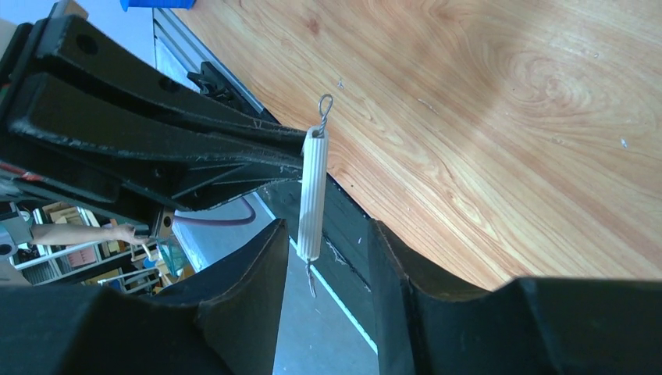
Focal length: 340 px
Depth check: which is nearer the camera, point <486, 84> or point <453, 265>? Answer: Point <486, 84>
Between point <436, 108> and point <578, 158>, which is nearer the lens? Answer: Point <578, 158>
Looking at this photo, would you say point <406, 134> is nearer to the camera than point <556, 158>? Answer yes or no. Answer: No
